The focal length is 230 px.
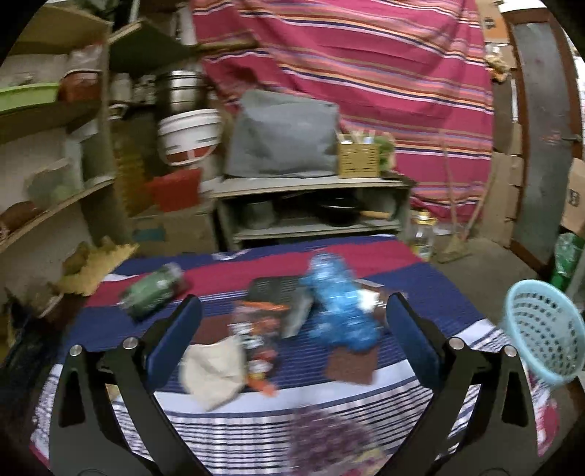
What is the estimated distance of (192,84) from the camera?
2.506 ft

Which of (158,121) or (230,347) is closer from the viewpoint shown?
(230,347)

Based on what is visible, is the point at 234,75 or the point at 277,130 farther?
the point at 234,75

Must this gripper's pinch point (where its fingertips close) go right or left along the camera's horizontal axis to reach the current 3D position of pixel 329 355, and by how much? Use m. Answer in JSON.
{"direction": "right", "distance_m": 0.043}

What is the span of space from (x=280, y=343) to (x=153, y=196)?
0.74 meters

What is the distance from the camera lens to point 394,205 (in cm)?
85.6

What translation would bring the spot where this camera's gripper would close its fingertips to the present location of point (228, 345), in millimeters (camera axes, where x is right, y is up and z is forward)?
(-73, -92, 95)

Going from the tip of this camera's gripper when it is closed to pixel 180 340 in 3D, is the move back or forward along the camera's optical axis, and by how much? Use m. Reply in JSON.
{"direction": "back", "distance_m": 0.050}

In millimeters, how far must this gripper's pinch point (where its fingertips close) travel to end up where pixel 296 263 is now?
293

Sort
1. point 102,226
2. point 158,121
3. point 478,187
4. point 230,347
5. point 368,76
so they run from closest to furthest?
point 230,347
point 102,226
point 158,121
point 368,76
point 478,187

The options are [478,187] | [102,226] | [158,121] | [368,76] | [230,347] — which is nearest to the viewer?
[230,347]

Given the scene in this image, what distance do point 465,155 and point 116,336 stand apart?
181.4cm

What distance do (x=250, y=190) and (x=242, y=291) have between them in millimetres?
488

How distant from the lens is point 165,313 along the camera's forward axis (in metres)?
0.32

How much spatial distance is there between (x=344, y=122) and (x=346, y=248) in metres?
0.85

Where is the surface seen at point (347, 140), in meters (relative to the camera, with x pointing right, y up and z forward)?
(0.212, 0.358, 0.808)

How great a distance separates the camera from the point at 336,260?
0.29 m

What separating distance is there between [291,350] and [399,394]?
5.71 inches

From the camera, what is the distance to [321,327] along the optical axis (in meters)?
0.24

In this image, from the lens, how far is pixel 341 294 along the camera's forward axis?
0.26 m

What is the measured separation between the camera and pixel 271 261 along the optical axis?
0.43 meters

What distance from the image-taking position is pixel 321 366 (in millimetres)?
234

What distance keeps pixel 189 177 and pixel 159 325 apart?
0.77m

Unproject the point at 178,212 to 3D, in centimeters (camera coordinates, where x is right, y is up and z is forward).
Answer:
(-40.2, 7.4, 72.4)

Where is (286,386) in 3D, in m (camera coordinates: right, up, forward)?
(-0.007, -0.172, 0.212)

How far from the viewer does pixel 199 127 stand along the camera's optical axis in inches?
32.59

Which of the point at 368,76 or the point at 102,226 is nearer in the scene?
the point at 102,226
